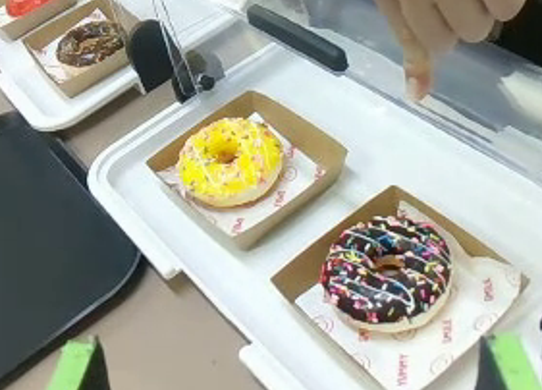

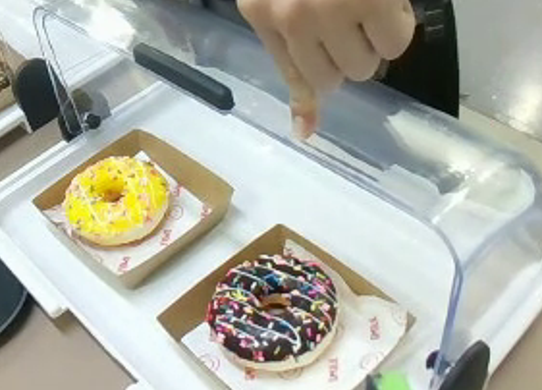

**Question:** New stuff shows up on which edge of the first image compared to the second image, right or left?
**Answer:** Left.

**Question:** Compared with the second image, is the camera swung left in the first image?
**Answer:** Yes.

